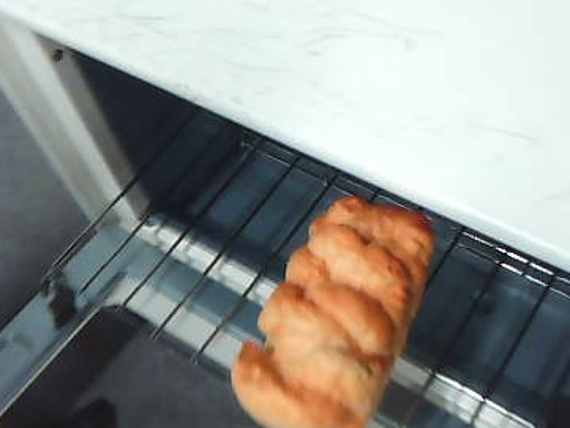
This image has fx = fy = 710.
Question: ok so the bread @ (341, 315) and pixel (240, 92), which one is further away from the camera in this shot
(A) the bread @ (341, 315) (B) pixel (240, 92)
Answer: (A)

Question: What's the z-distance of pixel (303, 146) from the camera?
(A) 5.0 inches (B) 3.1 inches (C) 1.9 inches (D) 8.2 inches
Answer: (D)

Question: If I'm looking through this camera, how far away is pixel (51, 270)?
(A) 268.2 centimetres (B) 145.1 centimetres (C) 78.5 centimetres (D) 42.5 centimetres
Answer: (D)

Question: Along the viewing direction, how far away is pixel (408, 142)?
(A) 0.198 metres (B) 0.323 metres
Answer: (A)

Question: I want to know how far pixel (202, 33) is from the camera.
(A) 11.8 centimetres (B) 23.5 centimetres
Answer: (B)

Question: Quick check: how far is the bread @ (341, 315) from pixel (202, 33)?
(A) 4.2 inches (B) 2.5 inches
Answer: (A)

